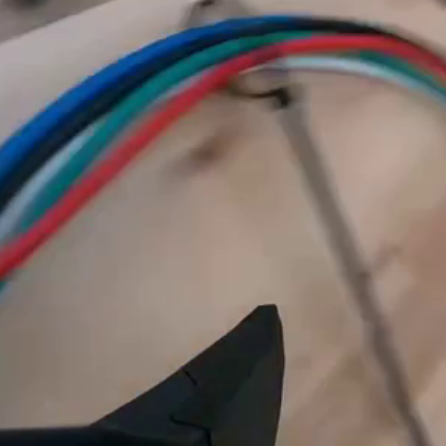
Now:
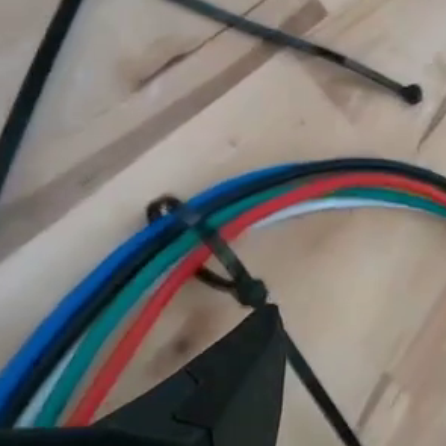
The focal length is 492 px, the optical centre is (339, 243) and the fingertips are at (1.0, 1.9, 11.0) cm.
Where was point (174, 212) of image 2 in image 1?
[217, 25]
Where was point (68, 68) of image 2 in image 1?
out of view
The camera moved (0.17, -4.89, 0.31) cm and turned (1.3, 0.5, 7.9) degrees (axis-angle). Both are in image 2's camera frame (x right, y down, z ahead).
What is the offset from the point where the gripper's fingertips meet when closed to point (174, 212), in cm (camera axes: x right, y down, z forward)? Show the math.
In image 1: (217, 25)
Lens distortion: small
With the camera's turn undone = (217, 25) rotated by (-1.3, -0.5, -7.9) degrees = (186, 57)
Parallax in y = 57 − 212 = -155 px
Pixels from centre = 57 − 243 = -186 px
Depth = (focal length × move down − pixels from centre × move ahead) / parallax = (492 × (-4.89) − (-186) × 0.31) / (-155) = (-2405.88 − (-57.66)) / (-155) = -2348.22 / (-155) = 15.1 cm
Right of the camera = (x − centre x) × depth / focal length = (174 − 339) × 15.1 / 492 = -5.1 cm
Down from the camera = (y − centre y) × depth / focal length = (212 − 243) × 15.1 / 492 = -1.0 cm
Offset = (right, down, depth) − fingertips = (-5.1, -1.0, 15.1) − (1.0, 1.9, 11.0) = (-6.1, -2.9, 4.1) cm
Is that point where the fingertips would close? no
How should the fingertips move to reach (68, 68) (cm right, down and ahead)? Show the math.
In image 1: out of view, so can't triangulate
Depth by eye ≈ 14.3 cm
Right of the camera ≈ -8.0 cm
Down from the camera ≈ -5.2 cm
Offset = (right, down, depth) − fingertips = (-8.0, -5.2, 14.3) − (1.0, 1.9, 11.0) = (-9.0, -7.1, 3.3) cm
Is that point where the fingertips would close? no
